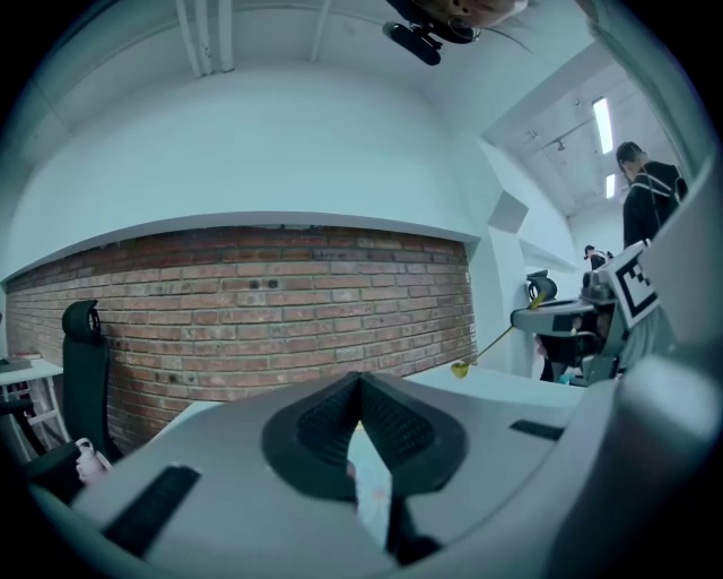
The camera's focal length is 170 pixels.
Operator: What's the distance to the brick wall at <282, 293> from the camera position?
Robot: 0.603 meters from the camera.
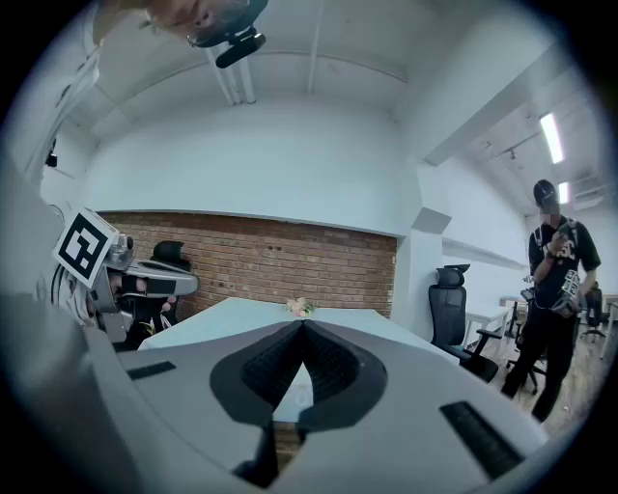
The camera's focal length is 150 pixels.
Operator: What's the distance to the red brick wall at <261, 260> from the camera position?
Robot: 1.136 meters from the camera.
